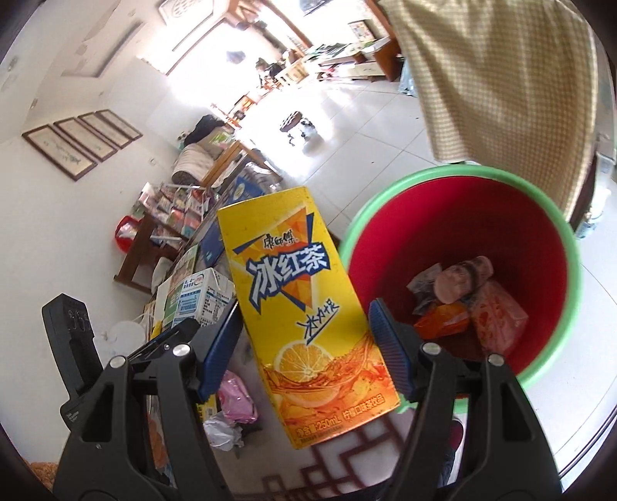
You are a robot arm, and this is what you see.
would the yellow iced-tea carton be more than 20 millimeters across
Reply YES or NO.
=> YES
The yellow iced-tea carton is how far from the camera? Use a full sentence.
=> The camera's distance to the yellow iced-tea carton comes out to 108 millimeters.
